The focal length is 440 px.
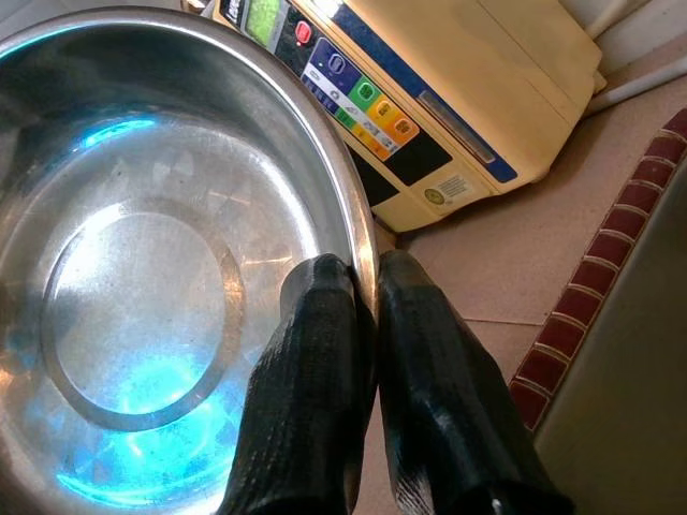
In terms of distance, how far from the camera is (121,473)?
0.126 meters

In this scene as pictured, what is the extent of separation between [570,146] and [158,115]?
301 mm

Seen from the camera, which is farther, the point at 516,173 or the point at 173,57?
the point at 516,173

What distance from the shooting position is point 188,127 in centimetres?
13.5

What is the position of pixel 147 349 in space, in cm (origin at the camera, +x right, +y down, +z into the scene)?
(-6.0, 3.0, 13.0)

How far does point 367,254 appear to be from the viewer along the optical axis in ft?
0.281

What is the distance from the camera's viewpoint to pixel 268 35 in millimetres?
342

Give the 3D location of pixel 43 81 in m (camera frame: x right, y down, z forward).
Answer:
(-0.092, -0.053, 0.129)

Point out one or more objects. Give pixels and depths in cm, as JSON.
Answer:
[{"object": "bowl", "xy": [141, 279], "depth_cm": 13.6}]

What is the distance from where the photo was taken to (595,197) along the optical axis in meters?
0.253

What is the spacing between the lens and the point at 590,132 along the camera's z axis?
12.27 inches

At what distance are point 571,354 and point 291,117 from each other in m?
0.175

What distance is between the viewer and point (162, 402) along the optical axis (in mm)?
127

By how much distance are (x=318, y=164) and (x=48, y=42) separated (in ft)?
0.290

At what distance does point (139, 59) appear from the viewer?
12.1 cm

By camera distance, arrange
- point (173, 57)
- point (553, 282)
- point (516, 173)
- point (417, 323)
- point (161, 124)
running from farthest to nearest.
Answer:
point (516, 173), point (553, 282), point (161, 124), point (173, 57), point (417, 323)

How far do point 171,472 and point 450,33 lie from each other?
0.279 metres

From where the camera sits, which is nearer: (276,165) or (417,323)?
(417,323)
